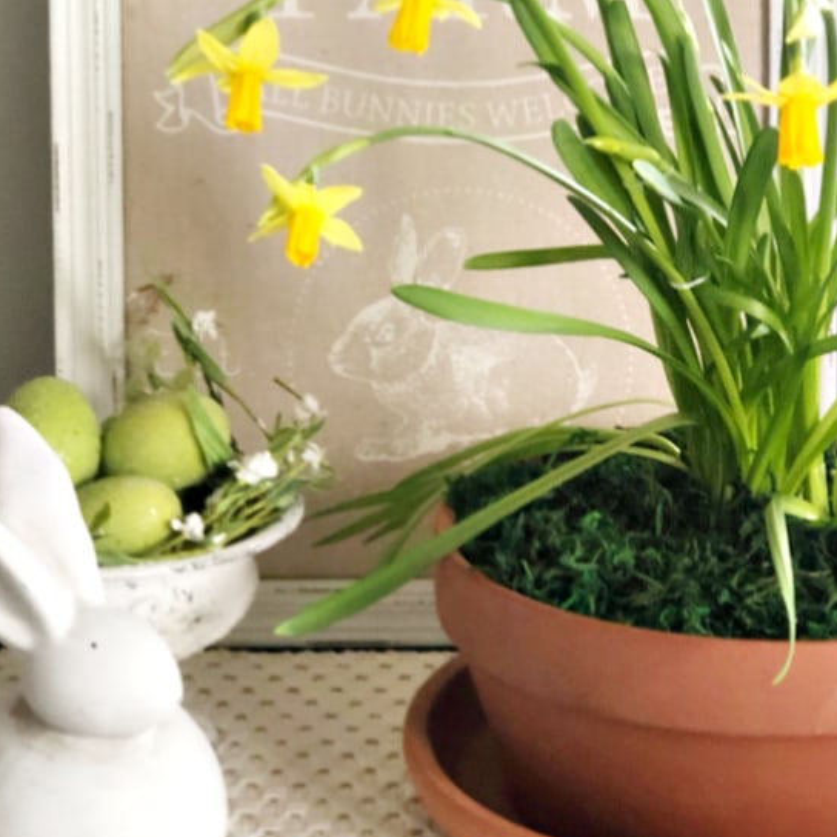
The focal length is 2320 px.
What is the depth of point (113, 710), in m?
0.812
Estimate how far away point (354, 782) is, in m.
0.943
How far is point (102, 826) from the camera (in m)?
0.814
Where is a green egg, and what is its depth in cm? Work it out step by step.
Location: (130, 513)
Edges: (79, 503), (180, 517)
Size in pixels = sqrt((180 - 79)^2 + (517 - 503)^2) = 102 px
Actual size: about 4.0 cm
Distance = focal length * actual size / size in pixels = 2320 * 4.0 / 102 = 91.0 cm
